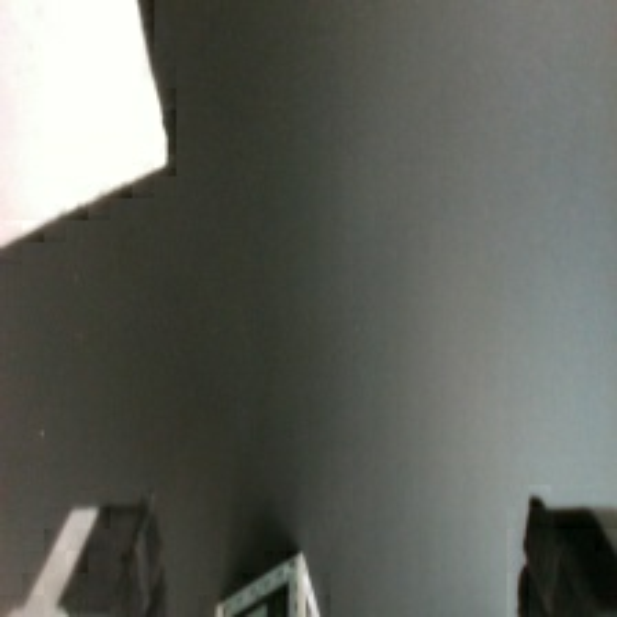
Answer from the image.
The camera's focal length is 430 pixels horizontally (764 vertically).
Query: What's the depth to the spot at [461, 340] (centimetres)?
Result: 13.2
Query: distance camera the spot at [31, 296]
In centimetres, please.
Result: 12.4
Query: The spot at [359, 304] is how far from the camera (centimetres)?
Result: 12.8
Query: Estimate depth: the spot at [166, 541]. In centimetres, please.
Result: 14.1
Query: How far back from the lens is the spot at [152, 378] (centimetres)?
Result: 13.0
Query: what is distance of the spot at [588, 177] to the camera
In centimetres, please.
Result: 12.4
